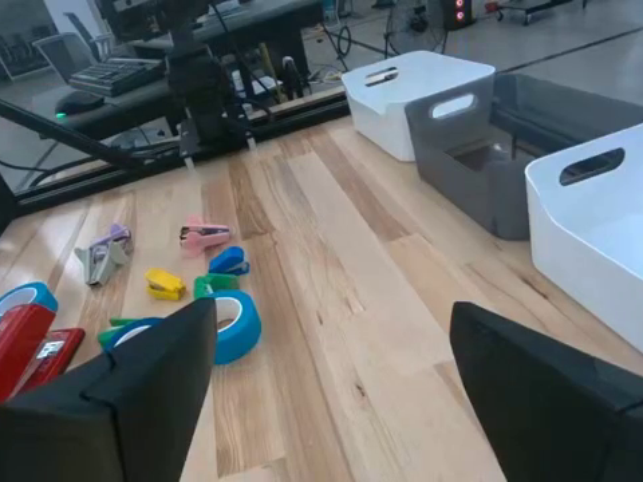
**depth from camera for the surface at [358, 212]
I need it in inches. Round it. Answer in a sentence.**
The surface at [358, 212] sits about 19 in away.

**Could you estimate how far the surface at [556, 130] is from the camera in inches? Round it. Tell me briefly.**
Estimated at 18 in.

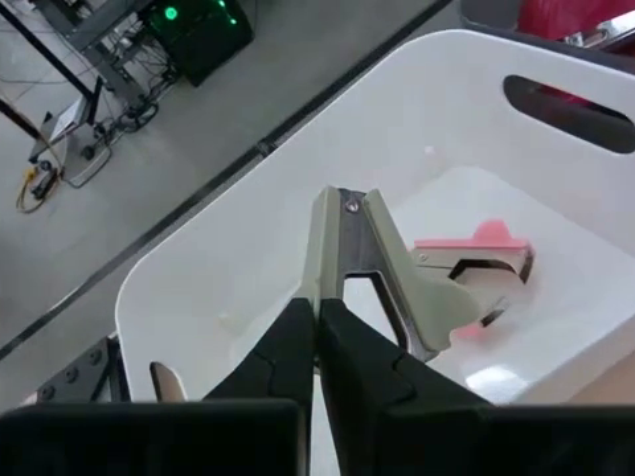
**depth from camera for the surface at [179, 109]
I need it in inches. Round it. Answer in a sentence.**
The surface at [179, 109] sits about 96 in away.

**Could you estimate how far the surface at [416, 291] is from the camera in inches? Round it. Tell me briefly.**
Estimated at 5 in.

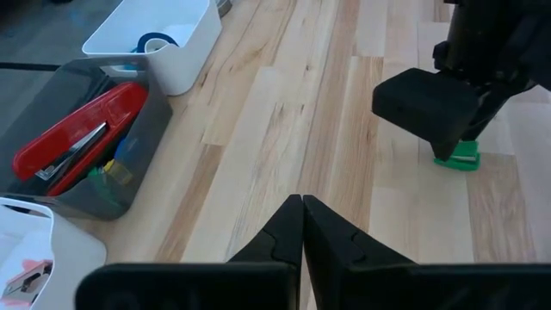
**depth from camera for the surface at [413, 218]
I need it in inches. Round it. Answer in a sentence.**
The surface at [413, 218] sits about 10 in away.

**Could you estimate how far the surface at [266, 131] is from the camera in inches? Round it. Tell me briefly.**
Estimated at 14 in.

